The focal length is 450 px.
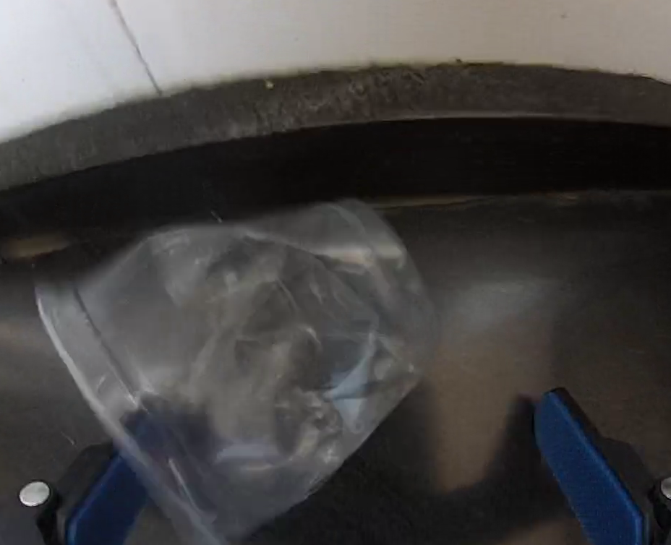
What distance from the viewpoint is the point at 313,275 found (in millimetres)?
116

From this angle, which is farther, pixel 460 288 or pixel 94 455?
pixel 460 288

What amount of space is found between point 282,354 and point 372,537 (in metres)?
0.057

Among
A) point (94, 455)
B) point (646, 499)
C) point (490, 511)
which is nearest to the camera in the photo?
point (646, 499)

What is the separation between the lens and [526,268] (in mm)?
119

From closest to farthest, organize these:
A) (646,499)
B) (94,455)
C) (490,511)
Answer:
1. (646,499)
2. (94,455)
3. (490,511)

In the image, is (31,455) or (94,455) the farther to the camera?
(31,455)

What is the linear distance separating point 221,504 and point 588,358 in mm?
110

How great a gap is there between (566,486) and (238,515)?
0.277ft

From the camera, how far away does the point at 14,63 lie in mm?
92

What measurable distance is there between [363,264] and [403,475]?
0.190ft

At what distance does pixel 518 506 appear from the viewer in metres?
0.104

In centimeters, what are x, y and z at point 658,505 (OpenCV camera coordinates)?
(5.9, 4.3, 5.7)

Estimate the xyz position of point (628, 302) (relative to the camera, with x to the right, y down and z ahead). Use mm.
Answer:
(89, 9, 113)

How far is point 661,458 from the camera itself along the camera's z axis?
100 mm

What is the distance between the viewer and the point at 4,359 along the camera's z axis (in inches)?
4.83

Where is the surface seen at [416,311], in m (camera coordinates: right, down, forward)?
(0.022, 0.010, 0.117)

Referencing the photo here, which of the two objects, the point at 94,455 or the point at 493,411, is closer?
the point at 94,455

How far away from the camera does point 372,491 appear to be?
108 mm

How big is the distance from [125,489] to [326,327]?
0.211 feet

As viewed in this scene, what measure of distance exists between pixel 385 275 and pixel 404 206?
2.3 centimetres

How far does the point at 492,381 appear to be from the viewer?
112mm

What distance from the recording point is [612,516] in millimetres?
62
